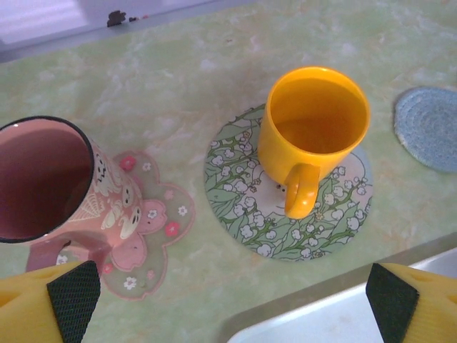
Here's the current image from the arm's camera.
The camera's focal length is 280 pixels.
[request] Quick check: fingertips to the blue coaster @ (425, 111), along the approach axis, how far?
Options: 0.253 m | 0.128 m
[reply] 0.253 m
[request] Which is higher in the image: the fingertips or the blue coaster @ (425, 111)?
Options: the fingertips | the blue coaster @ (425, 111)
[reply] the blue coaster @ (425, 111)
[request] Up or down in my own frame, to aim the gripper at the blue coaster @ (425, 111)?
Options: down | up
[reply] down
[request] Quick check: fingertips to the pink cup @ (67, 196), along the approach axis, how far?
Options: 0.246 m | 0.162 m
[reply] 0.162 m
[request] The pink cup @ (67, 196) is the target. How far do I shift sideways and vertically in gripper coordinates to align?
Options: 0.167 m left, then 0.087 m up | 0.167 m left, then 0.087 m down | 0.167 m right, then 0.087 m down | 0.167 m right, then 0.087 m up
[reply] 0.167 m left, then 0.087 m down
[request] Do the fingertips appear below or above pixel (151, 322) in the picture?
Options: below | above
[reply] above
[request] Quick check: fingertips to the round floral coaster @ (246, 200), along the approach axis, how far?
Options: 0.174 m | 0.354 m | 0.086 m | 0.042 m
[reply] 0.174 m
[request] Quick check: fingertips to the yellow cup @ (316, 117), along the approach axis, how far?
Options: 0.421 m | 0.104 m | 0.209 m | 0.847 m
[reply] 0.209 m
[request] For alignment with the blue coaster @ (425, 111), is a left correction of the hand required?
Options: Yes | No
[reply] No
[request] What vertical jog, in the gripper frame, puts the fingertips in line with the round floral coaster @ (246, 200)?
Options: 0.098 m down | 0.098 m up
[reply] 0.098 m down
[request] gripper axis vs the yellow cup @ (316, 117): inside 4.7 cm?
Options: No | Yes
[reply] No
